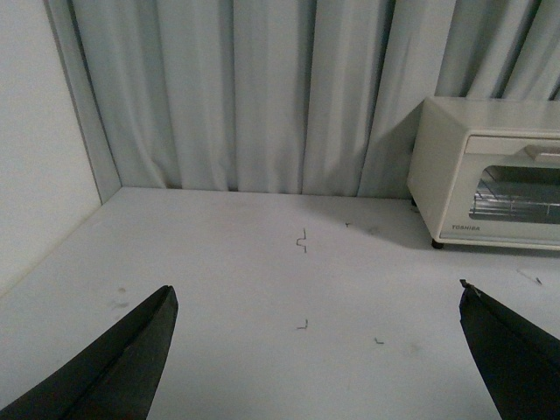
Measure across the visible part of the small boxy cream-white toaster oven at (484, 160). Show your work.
Physical span ≈ 22.8 cm
Edge pixels: (483, 244), (486, 100)
Apparent span = √((486 − 483)² + (244 − 100)²) = 144 px
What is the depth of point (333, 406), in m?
0.336
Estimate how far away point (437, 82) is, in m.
0.572
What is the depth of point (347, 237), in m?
0.582
